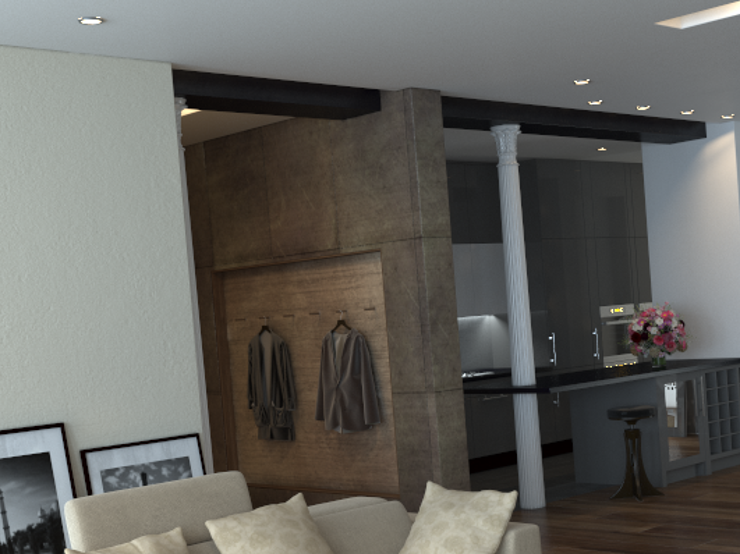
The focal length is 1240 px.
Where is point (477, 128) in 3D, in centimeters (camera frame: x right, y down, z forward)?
(81, -111, 937)

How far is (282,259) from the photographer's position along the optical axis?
913 centimetres

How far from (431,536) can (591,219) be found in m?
8.03

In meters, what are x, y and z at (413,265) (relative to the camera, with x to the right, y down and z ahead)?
(0.28, -0.08, 8.10)

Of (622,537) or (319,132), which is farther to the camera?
(319,132)

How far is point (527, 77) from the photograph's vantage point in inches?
314

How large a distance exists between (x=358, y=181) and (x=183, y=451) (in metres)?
2.56

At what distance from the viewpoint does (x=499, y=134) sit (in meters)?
9.32

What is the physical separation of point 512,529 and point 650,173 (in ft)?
22.0

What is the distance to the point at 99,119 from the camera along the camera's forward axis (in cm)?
656

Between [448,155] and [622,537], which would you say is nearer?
[622,537]

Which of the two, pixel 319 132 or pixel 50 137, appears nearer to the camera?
pixel 50 137

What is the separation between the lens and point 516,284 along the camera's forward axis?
926 centimetres

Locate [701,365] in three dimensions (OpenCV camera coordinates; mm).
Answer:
(2748, 728, 10059)

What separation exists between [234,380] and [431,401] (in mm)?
2321

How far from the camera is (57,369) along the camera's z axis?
20.6 feet

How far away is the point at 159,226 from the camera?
22.1 feet

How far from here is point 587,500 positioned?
935 centimetres

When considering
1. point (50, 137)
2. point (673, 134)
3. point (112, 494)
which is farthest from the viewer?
point (673, 134)

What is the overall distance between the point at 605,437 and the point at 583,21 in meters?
4.56

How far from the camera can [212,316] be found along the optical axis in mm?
9816

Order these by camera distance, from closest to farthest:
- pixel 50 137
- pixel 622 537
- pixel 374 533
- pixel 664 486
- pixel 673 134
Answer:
1. pixel 374 533
2. pixel 50 137
3. pixel 622 537
4. pixel 664 486
5. pixel 673 134

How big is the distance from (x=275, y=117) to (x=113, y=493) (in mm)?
4549
